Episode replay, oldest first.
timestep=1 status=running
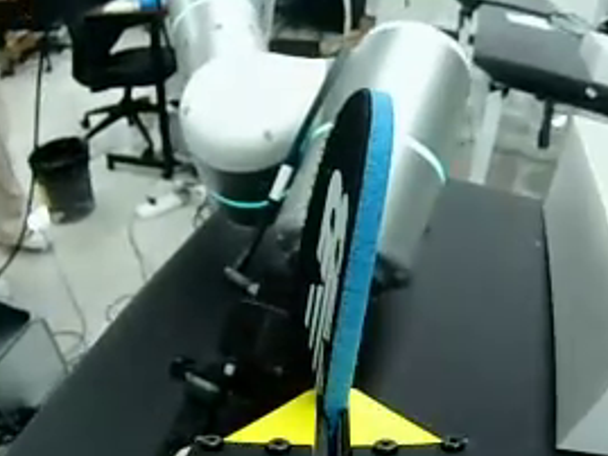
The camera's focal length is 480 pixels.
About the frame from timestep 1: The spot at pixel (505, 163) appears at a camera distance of two hundred thirty-three centimetres.
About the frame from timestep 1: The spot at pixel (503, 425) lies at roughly thirty-four centimetres from the camera.
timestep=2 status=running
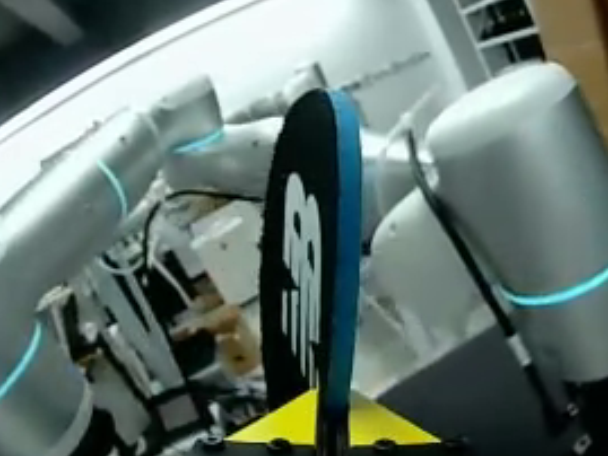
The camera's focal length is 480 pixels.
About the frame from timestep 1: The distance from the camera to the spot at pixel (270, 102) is thirty-four centimetres.
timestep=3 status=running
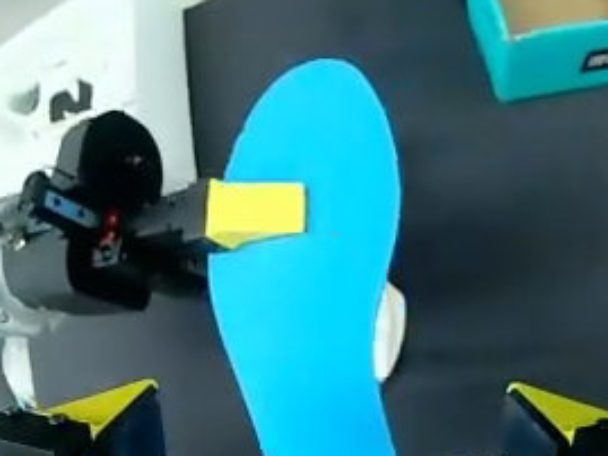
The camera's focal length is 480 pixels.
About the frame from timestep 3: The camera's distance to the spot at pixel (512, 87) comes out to forty-eight centimetres.
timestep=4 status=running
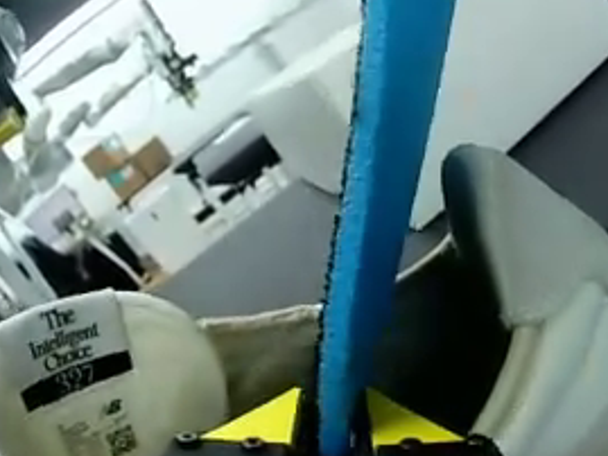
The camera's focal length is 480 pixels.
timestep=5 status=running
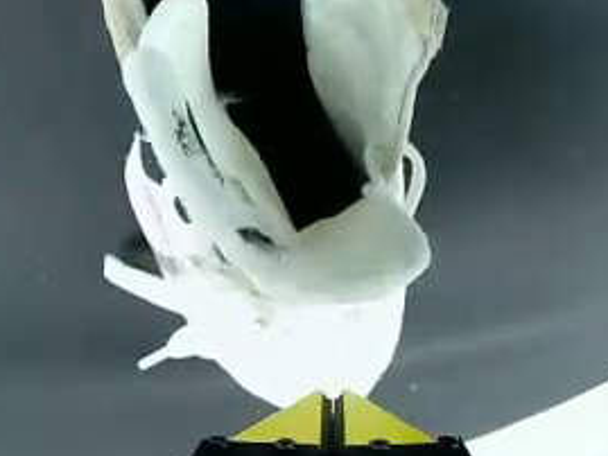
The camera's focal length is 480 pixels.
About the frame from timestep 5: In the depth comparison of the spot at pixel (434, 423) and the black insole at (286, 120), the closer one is the black insole at (286, 120).
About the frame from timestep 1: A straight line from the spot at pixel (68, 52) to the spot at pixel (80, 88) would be one hundred nineteen centimetres long.
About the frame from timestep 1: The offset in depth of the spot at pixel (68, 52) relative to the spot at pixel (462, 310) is three hundred forty-two centimetres.
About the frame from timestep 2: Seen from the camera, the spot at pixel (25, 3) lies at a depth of two hundred ninety-seven centimetres.
